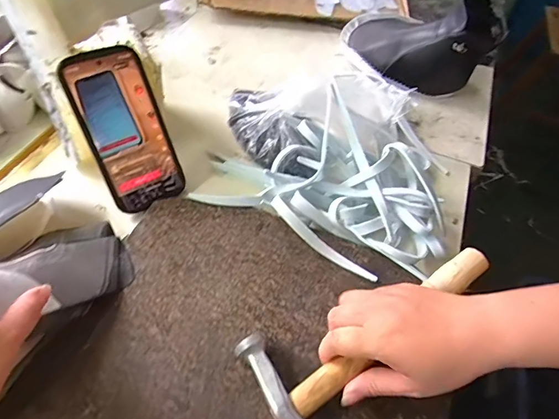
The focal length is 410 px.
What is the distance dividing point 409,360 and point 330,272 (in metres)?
0.138

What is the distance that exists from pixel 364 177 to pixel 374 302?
17.7 cm

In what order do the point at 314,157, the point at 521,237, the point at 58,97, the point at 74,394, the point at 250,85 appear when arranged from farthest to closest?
the point at 521,237, the point at 250,85, the point at 314,157, the point at 58,97, the point at 74,394

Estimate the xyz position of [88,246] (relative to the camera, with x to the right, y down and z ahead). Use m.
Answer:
(-0.189, 0.036, 0.405)

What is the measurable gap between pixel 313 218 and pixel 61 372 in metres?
0.272

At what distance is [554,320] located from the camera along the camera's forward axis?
28.8 cm

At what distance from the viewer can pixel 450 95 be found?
24.31 inches

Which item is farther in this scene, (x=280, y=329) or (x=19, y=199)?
(x=19, y=199)

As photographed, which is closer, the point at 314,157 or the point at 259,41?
the point at 314,157

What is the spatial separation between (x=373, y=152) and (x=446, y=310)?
248 mm

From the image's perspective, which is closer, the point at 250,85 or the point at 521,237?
the point at 250,85

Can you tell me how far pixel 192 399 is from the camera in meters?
0.343

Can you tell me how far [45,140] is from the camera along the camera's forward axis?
0.517 m

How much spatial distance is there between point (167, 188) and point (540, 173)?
134.8cm

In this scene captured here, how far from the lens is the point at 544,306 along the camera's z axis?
0.964 feet

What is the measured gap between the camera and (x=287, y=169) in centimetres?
49.5

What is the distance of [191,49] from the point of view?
0.683 meters

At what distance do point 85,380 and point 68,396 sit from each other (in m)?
0.016

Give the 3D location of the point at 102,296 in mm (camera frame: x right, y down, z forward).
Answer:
(-164, 80, 382)

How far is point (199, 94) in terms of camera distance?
2.005ft

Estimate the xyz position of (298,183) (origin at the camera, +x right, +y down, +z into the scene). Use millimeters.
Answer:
(22, -31, 473)

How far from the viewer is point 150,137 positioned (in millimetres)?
452

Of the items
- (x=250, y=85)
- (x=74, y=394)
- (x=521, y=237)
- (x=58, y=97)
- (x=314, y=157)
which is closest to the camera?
(x=74, y=394)
